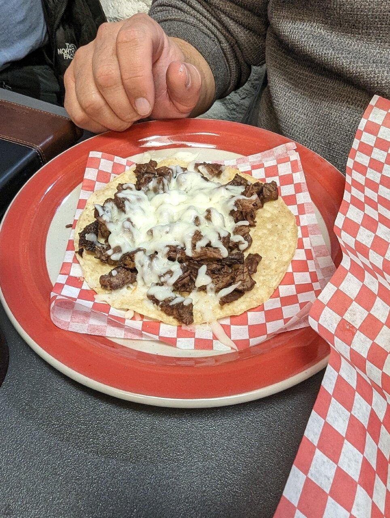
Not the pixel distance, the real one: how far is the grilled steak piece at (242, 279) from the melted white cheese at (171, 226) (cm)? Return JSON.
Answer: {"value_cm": 6}
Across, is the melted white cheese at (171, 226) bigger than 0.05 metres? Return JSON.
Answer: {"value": true}
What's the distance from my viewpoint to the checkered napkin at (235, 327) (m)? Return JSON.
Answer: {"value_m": 0.33}
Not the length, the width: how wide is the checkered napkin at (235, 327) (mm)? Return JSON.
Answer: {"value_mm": 193}
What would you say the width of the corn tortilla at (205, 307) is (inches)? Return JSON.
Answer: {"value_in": 6}
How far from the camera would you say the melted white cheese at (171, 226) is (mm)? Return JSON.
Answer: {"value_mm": 364}
